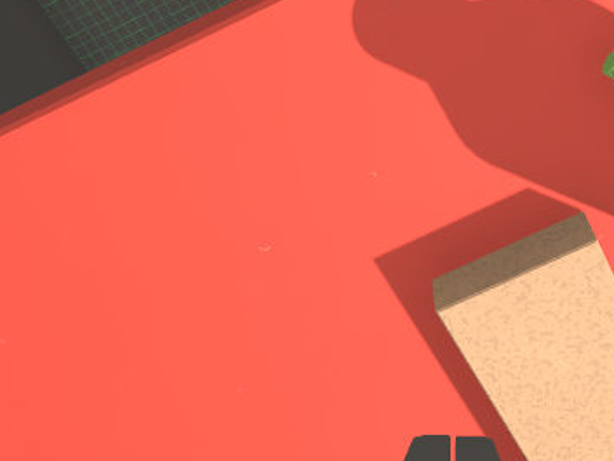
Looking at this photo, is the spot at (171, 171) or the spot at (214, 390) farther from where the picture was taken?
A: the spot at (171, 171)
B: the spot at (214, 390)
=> B: the spot at (214, 390)
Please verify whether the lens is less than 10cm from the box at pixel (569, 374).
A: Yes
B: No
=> B: No
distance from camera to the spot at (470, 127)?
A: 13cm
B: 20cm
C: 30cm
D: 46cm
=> C: 30cm
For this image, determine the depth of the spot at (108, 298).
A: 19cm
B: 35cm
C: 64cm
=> B: 35cm
